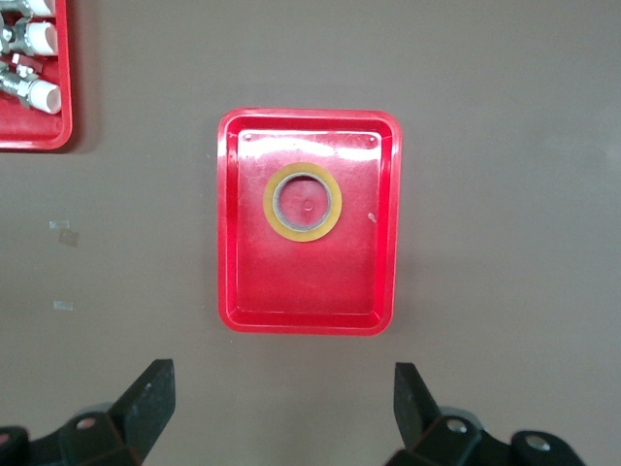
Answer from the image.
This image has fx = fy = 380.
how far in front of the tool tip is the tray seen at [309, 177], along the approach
16.7 in

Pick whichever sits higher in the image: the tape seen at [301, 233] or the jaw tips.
The tape seen at [301, 233]

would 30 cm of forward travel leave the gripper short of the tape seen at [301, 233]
Yes

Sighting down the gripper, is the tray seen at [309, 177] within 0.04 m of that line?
No

